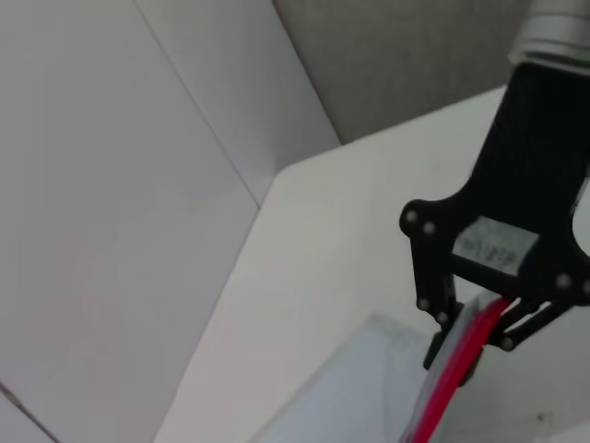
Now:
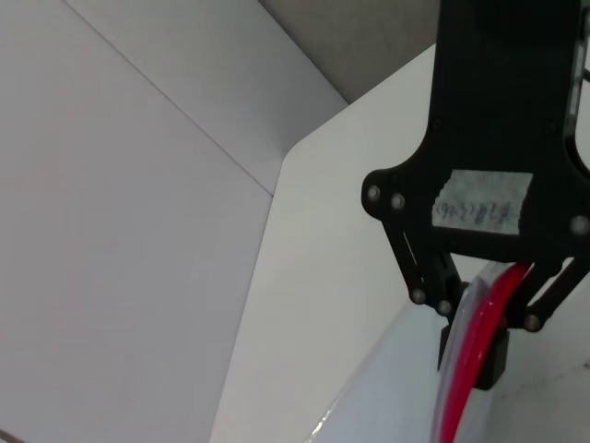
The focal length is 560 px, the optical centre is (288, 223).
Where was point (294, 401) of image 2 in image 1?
[251, 394]
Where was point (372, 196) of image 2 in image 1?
[410, 218]
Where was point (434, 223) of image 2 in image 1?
[454, 252]
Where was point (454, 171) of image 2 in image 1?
[480, 216]
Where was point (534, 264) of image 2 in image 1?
[519, 300]
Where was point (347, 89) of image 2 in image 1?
[343, 128]
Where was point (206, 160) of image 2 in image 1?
[210, 159]
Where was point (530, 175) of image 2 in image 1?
[537, 236]
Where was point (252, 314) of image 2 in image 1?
[220, 310]
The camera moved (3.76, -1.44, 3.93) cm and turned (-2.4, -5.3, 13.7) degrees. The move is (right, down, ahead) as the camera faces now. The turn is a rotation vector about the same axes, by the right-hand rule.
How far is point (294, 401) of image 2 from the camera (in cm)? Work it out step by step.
Same point in image 1: (251, 394)
Lens distortion: small
With the camera's turn undone = (251, 394) rotated by (2.4, 5.3, -13.7) degrees = (341, 367)
Parallax in x = 341 - 294 = 47 px
Pixels from centre = 341 - 288 = 53 px
Depth = (focal length * move right - pixels from centre * move ahead) / parallax = (560 * 3.76 - 53 * 3.93) / 47 = (2105.6 - 208.29) / 47 = 1897.31 / 47 = 40.4 cm
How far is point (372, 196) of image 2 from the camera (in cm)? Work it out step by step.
Same point in image 1: (410, 218)
Lens distortion: small
With the camera's turn undone = (410, 218) rotated by (2.4, 5.3, -13.7) degrees = (458, 158)
Parallax in x = 458 - 372 = 86 px
Pixels from centre = 458 - 288 = 170 px
Depth = (focal length * move right - pixels from centre * move ahead) / parallax = (560 * 3.76 - 170 * 3.93) / 86 = (2105.6 - 668.1) / 86 = 1437.5 / 86 = 16.7 cm
